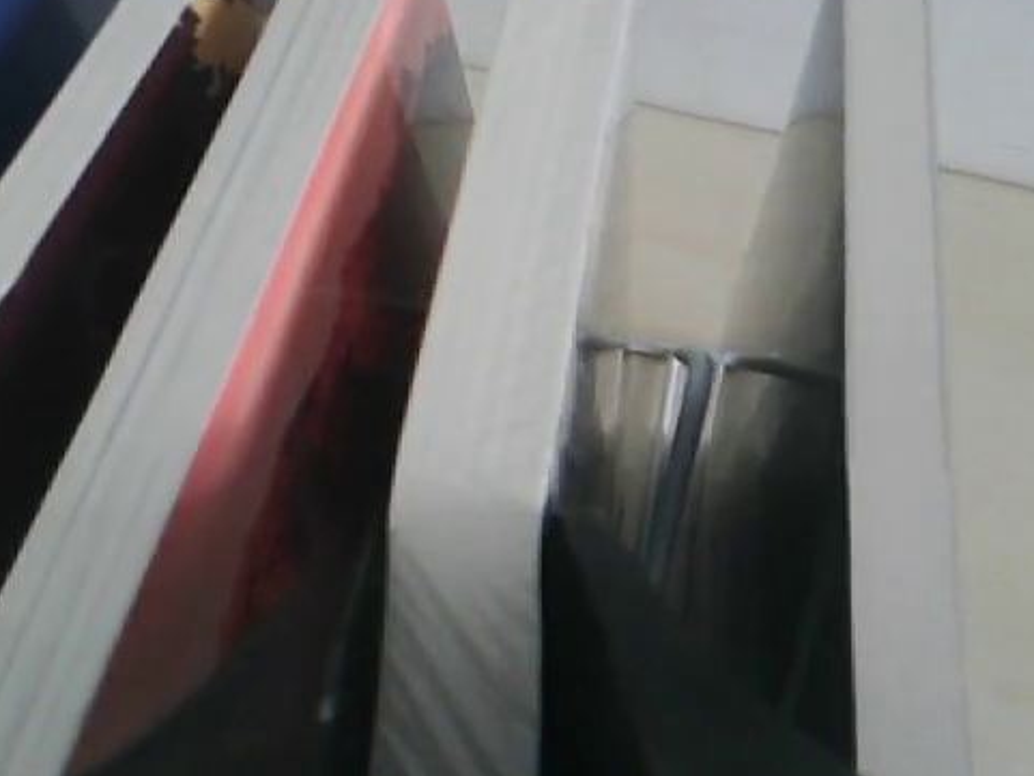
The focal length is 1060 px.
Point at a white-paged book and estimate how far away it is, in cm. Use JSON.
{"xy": [499, 400], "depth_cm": 11.1}
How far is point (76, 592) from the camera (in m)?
0.117
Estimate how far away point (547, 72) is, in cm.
13.8
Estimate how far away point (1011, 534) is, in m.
0.316
